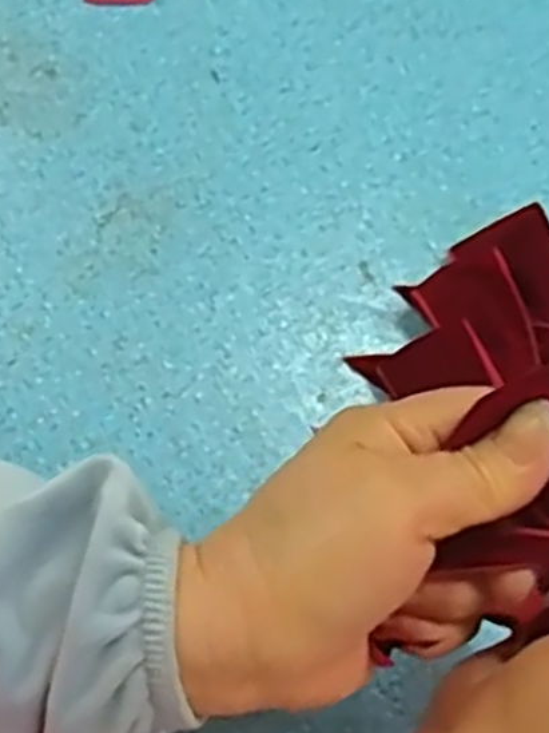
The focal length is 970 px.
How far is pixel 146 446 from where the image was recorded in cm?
38.0

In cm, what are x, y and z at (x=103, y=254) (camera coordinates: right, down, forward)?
(-7.3, -4.7, 40.9)

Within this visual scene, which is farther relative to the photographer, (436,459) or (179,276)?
(179,276)

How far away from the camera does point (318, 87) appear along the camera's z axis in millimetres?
451

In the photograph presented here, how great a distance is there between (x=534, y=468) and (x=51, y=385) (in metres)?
0.20

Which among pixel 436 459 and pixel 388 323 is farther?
pixel 388 323

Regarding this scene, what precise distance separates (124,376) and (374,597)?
6.41 inches

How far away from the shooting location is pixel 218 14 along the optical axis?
1.509 ft

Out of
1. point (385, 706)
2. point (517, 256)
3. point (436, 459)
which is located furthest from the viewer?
point (517, 256)

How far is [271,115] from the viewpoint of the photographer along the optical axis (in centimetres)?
44.3

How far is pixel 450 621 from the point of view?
0.958ft

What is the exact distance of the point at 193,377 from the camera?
39.4cm

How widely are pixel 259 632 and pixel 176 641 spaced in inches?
0.92

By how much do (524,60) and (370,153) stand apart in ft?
0.29

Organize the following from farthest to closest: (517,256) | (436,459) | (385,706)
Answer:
(517,256)
(385,706)
(436,459)

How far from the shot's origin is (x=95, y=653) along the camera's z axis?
0.26m

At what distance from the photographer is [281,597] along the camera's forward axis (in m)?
0.26

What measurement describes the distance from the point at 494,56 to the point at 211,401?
213 millimetres

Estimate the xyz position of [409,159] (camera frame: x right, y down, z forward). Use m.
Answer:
(0.058, -0.091, 0.441)

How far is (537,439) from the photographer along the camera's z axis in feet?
0.92

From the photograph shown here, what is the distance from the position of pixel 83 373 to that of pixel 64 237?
63 millimetres

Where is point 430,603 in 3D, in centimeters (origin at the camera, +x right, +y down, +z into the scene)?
(4.4, 6.9, 29.0)
